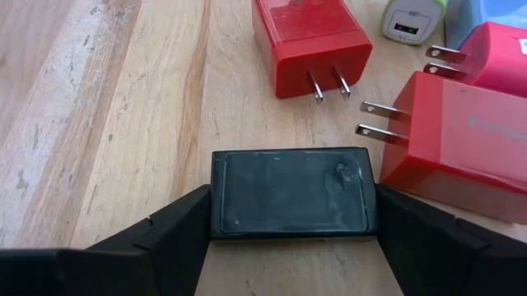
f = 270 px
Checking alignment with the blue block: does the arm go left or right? right
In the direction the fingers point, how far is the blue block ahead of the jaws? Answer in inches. 2.1 inches
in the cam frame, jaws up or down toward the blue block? up
